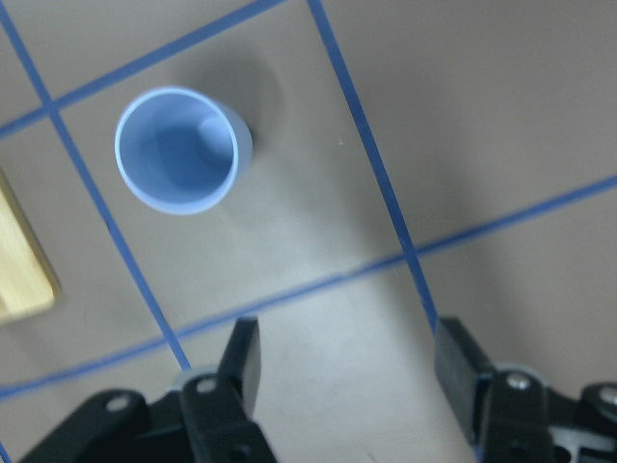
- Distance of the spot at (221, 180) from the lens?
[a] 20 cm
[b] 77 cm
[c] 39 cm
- [c] 39 cm
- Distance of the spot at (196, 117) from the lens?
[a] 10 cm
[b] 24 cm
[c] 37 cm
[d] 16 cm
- [c] 37 cm
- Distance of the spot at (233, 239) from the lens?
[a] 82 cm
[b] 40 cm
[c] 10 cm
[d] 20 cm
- [b] 40 cm
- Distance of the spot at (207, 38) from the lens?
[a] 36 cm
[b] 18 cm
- [a] 36 cm
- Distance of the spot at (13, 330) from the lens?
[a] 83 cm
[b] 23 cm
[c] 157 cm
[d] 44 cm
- [d] 44 cm
